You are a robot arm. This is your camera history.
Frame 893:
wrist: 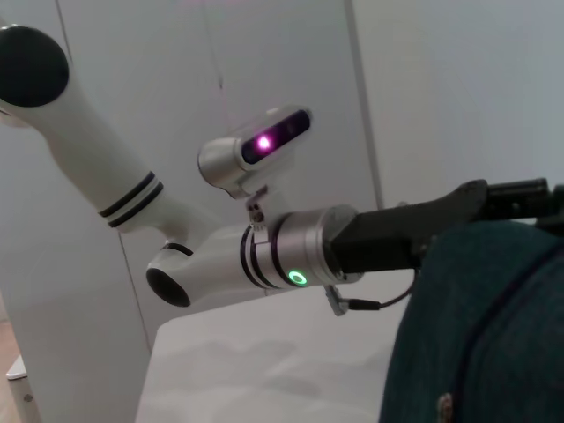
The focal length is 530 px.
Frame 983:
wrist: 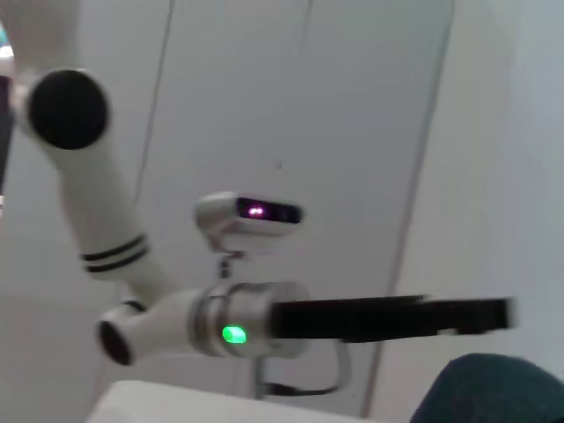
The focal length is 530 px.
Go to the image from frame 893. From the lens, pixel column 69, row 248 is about 145 cm away.
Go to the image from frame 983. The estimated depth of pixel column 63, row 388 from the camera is 143 cm.
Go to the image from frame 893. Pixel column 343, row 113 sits 141 cm from the camera.
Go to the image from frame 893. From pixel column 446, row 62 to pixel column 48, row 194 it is 106 cm.
